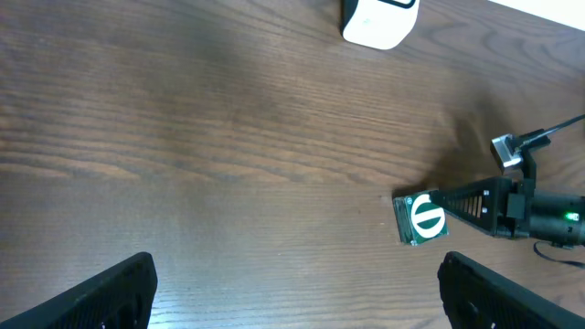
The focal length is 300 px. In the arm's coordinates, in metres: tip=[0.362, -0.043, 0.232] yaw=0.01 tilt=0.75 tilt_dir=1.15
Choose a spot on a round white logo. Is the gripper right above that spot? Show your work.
Round white logo: pixel (421, 217)
Spot straight below the gripper: (211, 239)
Gap right in the picture ≈ 0.259 m
Gap up in the picture ≈ 0.026 m
Picture right, in the arm's axes = (cos(yaw), sin(yaw)) = (cos(0.01), sin(0.01)) = (1.000, 0.010)
Picture up, in the arm's axes = (-sin(yaw), cos(yaw)) = (-0.010, 1.000)
Move = gap right × picture right + gap up × picture up = 0.259 × (1.000, 0.010) + 0.026 × (-0.010, 1.000) = (0.259, 0.029) m
New position = tip + move = (0.362, -0.043) + (0.259, 0.029) = (0.621, -0.014) m
Distance to move = √(0.259² + 0.029²) = 0.261 m
Lined up (within 0.02 m)? 0.261 ≥ 0.02, so no
